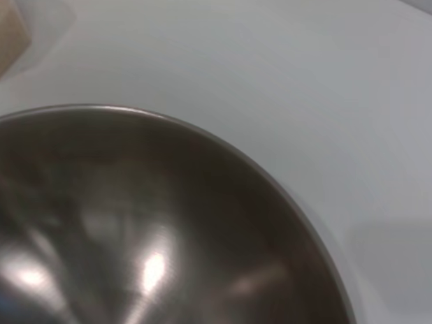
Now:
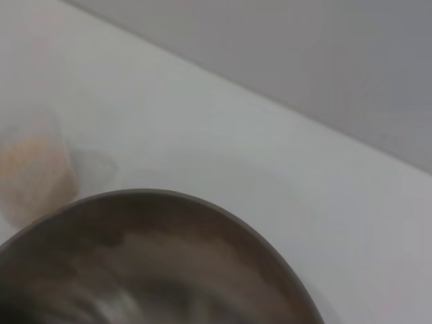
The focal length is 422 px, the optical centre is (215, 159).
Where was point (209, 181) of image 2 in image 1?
[186, 25]
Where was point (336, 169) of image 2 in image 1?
[332, 10]
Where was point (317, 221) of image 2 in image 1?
[307, 67]
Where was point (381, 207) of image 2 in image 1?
[379, 50]
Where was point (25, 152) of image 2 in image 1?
out of view
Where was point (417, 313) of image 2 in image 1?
[410, 158]
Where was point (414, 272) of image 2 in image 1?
[410, 117]
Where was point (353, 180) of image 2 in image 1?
[350, 22]
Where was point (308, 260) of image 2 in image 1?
[296, 108]
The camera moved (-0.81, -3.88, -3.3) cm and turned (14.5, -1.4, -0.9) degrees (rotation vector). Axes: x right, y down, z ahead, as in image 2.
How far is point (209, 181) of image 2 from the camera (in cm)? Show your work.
Match in image 1: (186, 25)
Lens distortion: small
With the camera's turn undone = (186, 25) rotated by (-14.5, 1.4, 0.9) degrees = (199, 136)
Parallax in y = 136 − 181 = -45 px
Pixels from centre = 136 − 159 = -23 px
Depth = (focal length × move down − pixels from centre × move ahead) ÷ parallax = (422 × (-3.88) − (-23) × (-3.3)) ÷ (-45) = (-1637.36 − 75.9) ÷ (-45) = -1713.26 ÷ (-45) = 38.1 cm
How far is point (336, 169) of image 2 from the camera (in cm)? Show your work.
Match in image 1: (332, 10)
Lens distortion: small
With the camera's turn undone = (332, 10) rotated by (-14.5, 1.4, 0.9) degrees = (338, 124)
Parallax in y = 124 − 169 = -45 px
Pixels from centre = 124 − 159 = -35 px
Depth = (focal length × move down − pixels from centre × move ahead) ÷ parallax = (422 × (-3.88) − (-35) × (-3.3)) ÷ (-45) = (-1637.36 − 115.5) ÷ (-45) = -1752.86 ÷ (-45) = 39.0 cm
